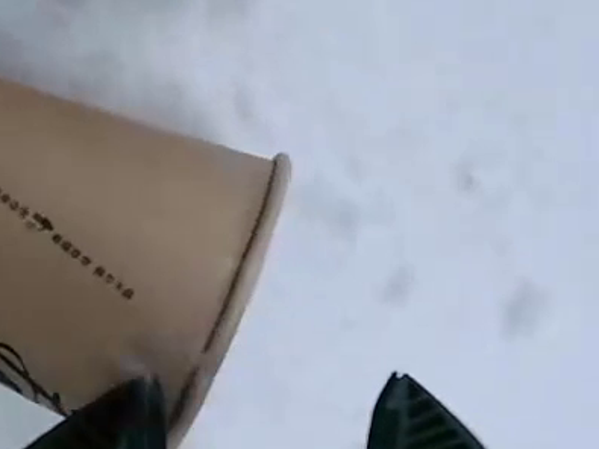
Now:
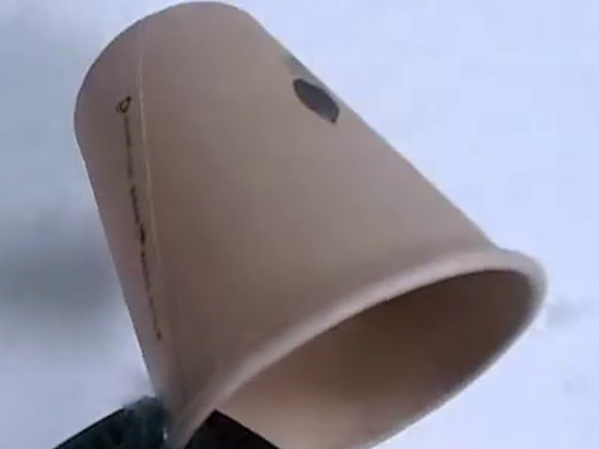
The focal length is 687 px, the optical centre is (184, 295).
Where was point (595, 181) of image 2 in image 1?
out of view
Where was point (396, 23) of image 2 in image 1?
out of view
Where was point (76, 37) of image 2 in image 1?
out of view
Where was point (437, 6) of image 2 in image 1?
out of view
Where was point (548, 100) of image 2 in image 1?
out of view
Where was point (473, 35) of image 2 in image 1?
out of view
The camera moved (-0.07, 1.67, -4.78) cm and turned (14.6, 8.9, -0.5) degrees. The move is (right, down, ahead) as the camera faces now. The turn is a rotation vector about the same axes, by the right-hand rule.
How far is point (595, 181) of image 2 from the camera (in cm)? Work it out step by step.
Same point in image 1: out of view, so can't triangulate
Estimated depth ≈ 26.9 cm
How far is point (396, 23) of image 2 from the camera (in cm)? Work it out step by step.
Same point in image 1: out of view, so can't triangulate
Estimated depth ≈ 25.0 cm
